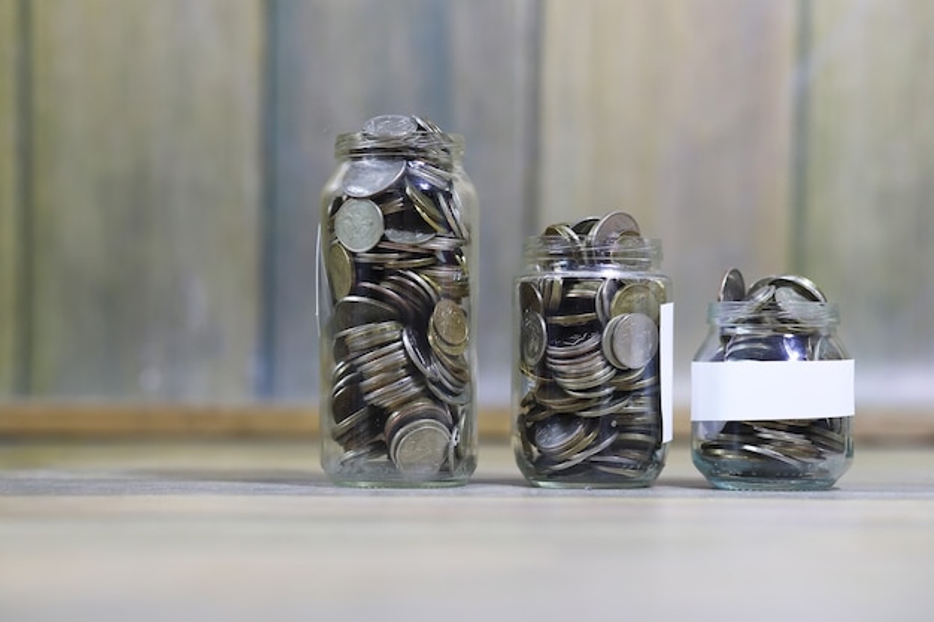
Q1. Check whether the width of the glass jar at (399, 309) is under 3 cm. Answer yes or no.
A1. No.

Q2. What's the biggest dimension of the coin at (360, 312) (cm)? Tell me briefly.
A2. My estimate is 2.6 cm.

Q3. Where along the depth axis is the coin at (360, 312), counting from the camera (cm)? Tell me briefly.
A3. The depth is 72.3 cm.

Q4. Measure how far the glass jar at (399, 309) and the coin at (360, 312) are from each other. Use cm. Tell me briefly.
A4. The distance is about 1.6 cm.

